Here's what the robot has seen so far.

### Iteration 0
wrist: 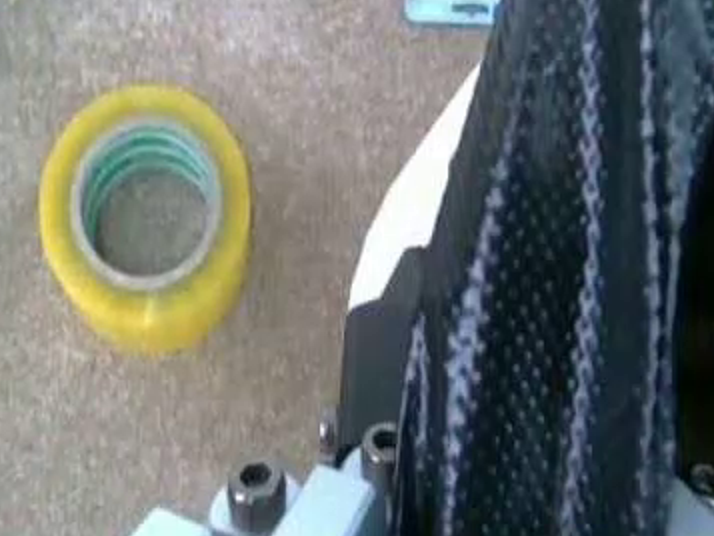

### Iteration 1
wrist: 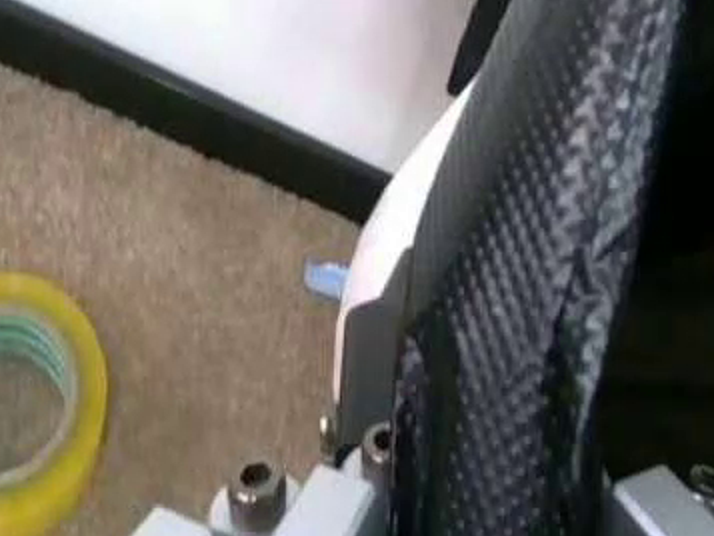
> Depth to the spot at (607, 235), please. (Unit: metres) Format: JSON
{"value_m": 0.076}
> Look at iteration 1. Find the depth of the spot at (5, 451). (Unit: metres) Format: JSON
{"value_m": 0.406}
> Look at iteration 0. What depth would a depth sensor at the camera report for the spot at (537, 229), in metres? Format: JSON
{"value_m": 0.076}
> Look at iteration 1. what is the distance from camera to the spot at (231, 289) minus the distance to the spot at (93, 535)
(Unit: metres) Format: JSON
{"value_m": 0.107}
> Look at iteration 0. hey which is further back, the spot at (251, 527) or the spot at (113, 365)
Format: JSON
{"value": "spot at (113, 365)"}
